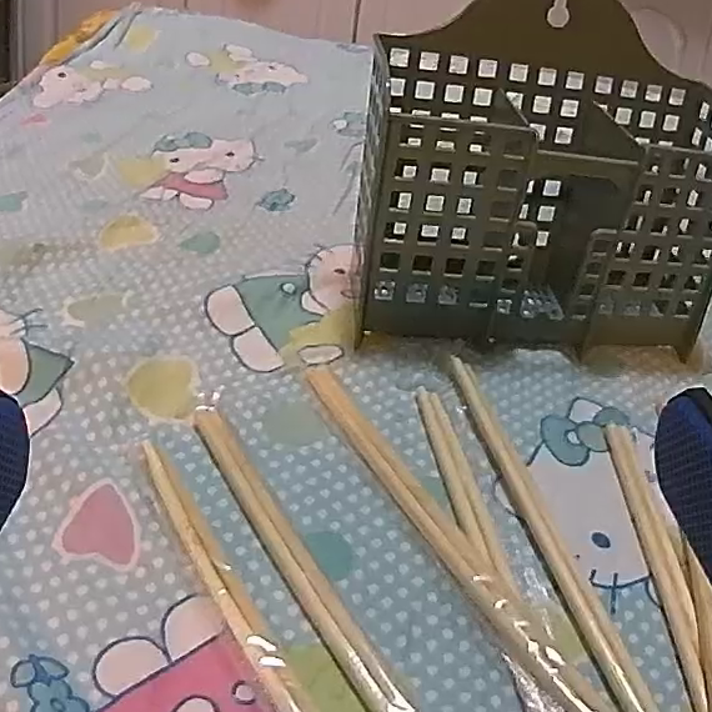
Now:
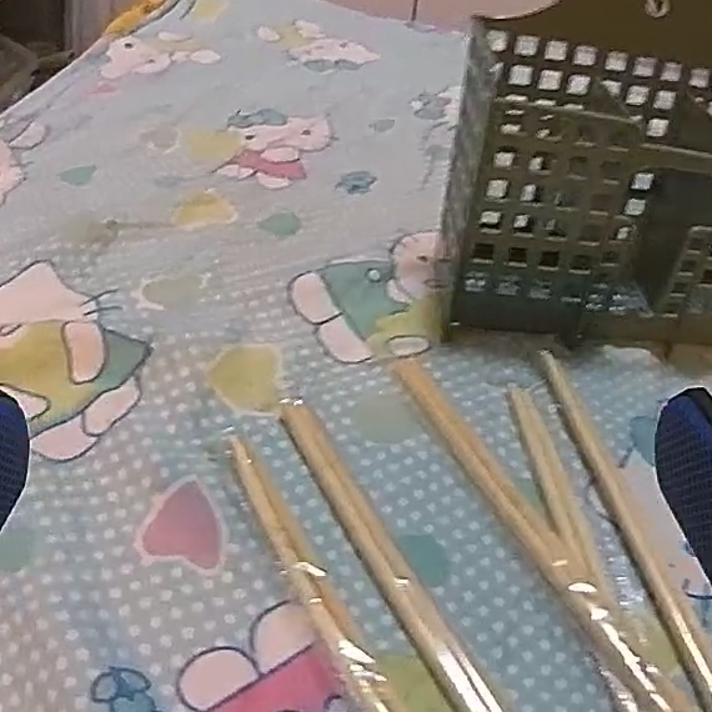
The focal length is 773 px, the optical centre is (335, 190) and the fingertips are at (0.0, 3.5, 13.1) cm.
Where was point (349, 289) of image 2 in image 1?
[264, 302]
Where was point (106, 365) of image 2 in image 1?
[30, 378]
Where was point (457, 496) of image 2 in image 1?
[363, 494]
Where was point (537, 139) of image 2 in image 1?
[437, 151]
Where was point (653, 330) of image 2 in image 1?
[564, 332]
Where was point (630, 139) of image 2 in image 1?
[526, 147]
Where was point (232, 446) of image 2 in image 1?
[145, 451]
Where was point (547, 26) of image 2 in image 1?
[449, 42]
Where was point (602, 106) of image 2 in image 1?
[505, 117]
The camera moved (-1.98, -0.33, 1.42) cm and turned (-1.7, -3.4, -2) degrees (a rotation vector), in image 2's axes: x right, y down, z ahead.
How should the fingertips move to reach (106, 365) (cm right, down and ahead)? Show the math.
In image 1: (30, 378)
Lens distortion: too large to triangulate
Depth ≈ 27.2 cm
Right of the camera ≈ -8.5 cm
Down from the camera ≈ 6.5 cm
From the fingertips = (right, down, depth) − fingertips = (-8.5, 6.5, 27.2) − (0.0, 3.5, 13.1) = (-8.5, 3.0, 14.1) cm
Between the fingers? no
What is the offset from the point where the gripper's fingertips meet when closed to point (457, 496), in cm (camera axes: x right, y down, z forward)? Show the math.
In image 1: (363, 494)
Lens distortion: too large to triangulate
Depth ≈ 24.2 cm
Right of the camera ≈ 4.1 cm
Down from the camera ≈ 10.2 cm
From the fingertips = (right, down, depth) − fingertips = (4.1, 10.2, 24.2) − (0.0, 3.5, 13.1) = (4.1, 6.7, 11.1) cm
Between the fingers? no
